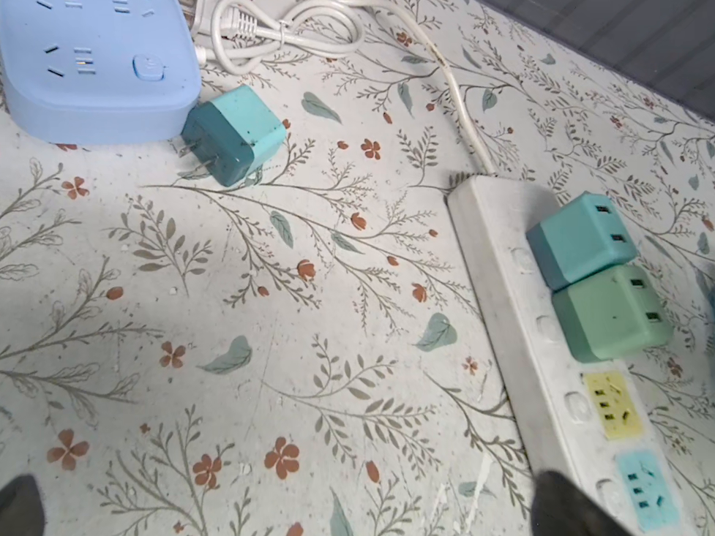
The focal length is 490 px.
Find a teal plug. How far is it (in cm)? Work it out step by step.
Position in the image: (234, 134)
Edges: (199, 160), (266, 105)
Span in pixels = √((266 − 199)² + (160 − 105)²) = 87 px
Real span ≈ 4.9 cm
Distance = focal length × real span / span in pixels = 490 × 4.9 / 87 = 27.6 cm
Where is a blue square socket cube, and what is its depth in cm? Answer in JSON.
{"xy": [580, 240], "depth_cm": 28.9}
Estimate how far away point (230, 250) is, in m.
0.27
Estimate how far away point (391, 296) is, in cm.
29.7
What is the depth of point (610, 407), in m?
0.28
